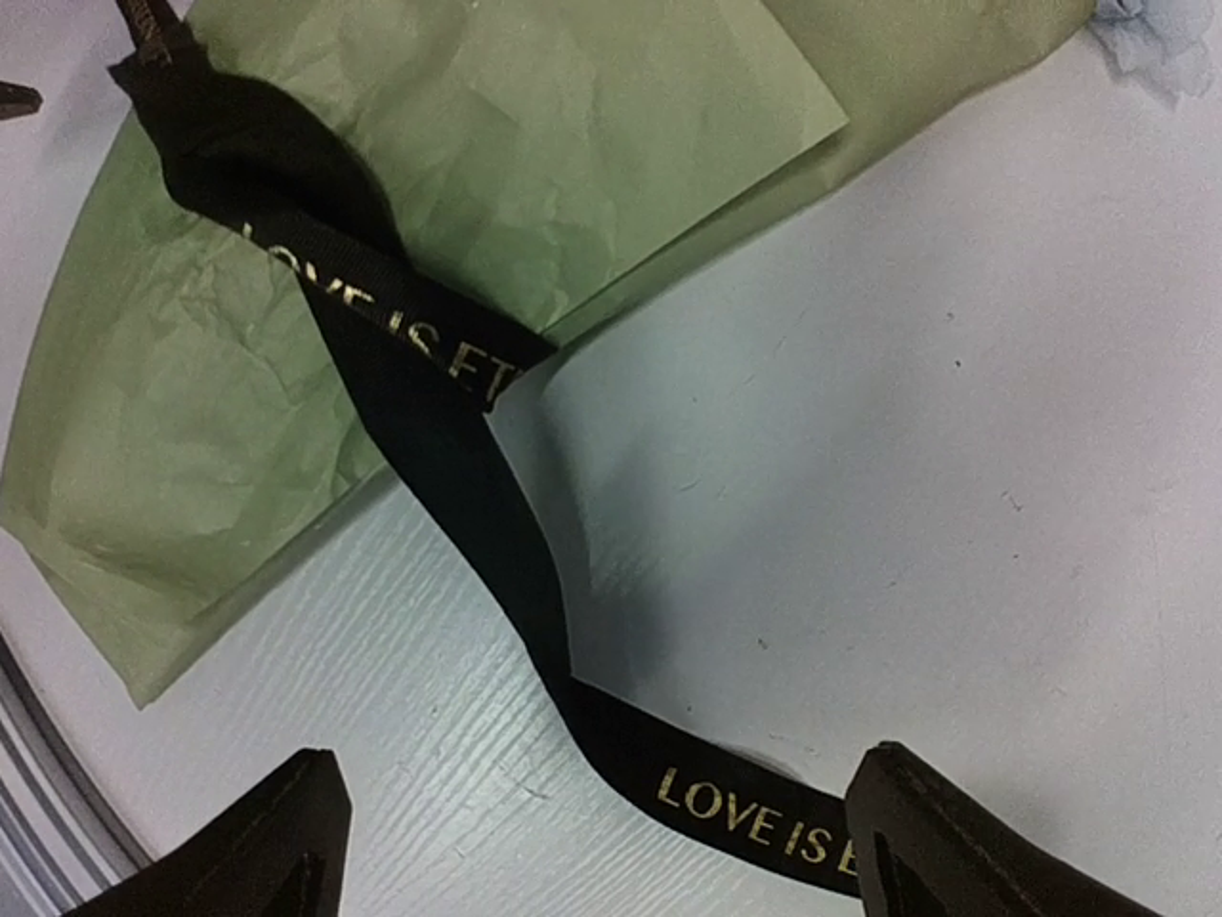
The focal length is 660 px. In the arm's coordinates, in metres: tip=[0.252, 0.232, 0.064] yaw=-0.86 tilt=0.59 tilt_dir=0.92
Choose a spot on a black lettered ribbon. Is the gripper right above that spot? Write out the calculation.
Black lettered ribbon: at (426, 358)
Spot straight below the gripper: (643, 689)
Offset right in the picture ≈ -0.041 m
Offset up in the picture ≈ 0.077 m
Picture right, in the arm's axes = (cos(yaw), sin(yaw)) = (cos(-0.86), sin(-0.86)) = (0.652, -0.758)
Picture up, in the arm's axes = (-sin(yaw), cos(yaw)) = (0.758, 0.652)
Move = offset right × picture right + offset up × picture up = -0.041 × (0.652, -0.758) + 0.077 × (0.758, 0.652) = (0.032, 0.081) m
Target = tip + move = (0.252, 0.232) + (0.032, 0.081) = (0.284, 0.313) m
Length of the move = √(0.032² + 0.081²) = 0.087 m
Lined up (within 0.02 m)? 0.087 ≥ 0.02, so no
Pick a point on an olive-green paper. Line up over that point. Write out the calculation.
Olive-green paper: at (184, 440)
Spot straight below the gripper: (643, 689)
Offset right in the picture ≈ -0.110 m
Offset up in the picture ≈ 0.063 m
Picture right, in the arm's axes = (cos(yaw), sin(yaw)) = (cos(-0.86), sin(-0.86)) = (0.652, -0.758)
Picture up, in the arm's axes = (-sin(yaw), cos(yaw)) = (0.758, 0.652)
Move = offset right × picture right + offset up × picture up = -0.110 × (0.652, -0.758) + 0.063 × (0.758, 0.652) = (-0.024, 0.124) m
Target = tip + move = (0.252, 0.232) + (-0.024, 0.124) = (0.228, 0.356) m
Length of the move = √((-0.024)² + 0.124²) = 0.126 m
Lined up before the move (within 0.02 m)? 0.126 ≥ 0.02, so no
